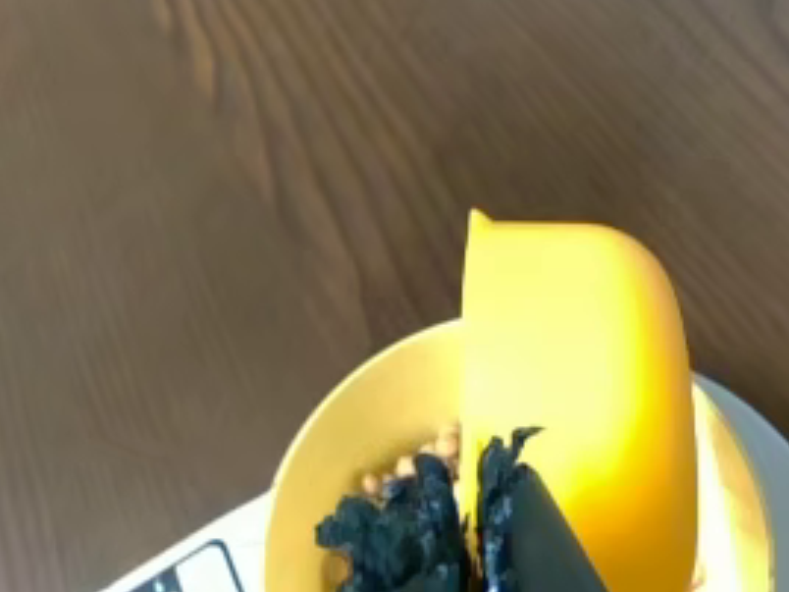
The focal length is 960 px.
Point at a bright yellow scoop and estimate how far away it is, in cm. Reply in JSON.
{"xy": [575, 372], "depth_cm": 12.0}
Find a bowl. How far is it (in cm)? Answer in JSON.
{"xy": [393, 404], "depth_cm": 26.4}
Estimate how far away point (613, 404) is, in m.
0.118
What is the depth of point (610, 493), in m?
0.115
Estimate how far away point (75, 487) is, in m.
0.340
